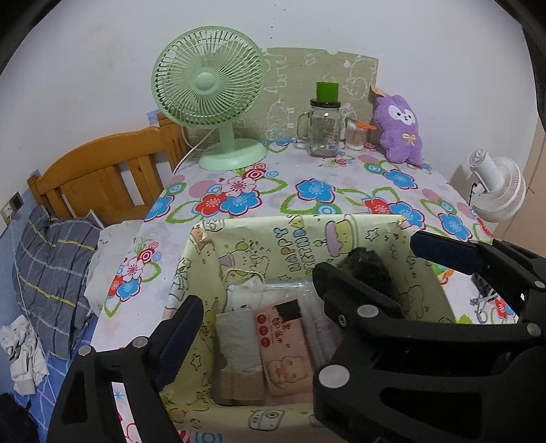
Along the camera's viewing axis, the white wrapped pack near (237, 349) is 15.5 cm out.
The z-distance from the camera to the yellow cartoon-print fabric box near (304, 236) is 19.0 cm.
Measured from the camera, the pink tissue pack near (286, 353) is 15.0 cm away.
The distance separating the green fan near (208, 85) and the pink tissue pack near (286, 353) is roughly 40.3 cm.
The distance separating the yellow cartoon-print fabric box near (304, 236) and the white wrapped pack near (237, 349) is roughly 11.3 cm.
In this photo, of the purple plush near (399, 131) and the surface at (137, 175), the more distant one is the surface at (137, 175).
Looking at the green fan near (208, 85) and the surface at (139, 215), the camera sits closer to the green fan near (208, 85).
